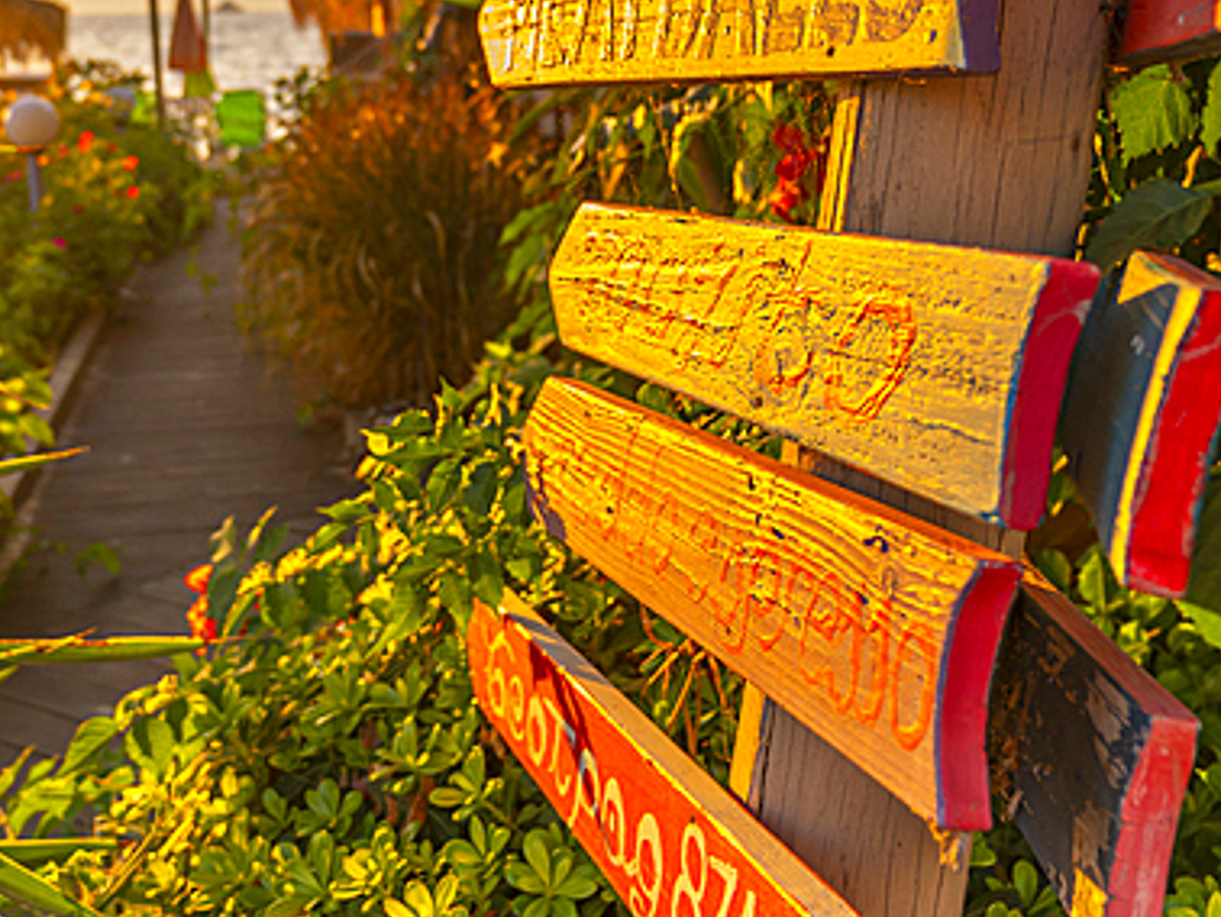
The wooden plank sign at column 838, row 340 lies at roughly one hundred fifty-six centimetres from the camera.
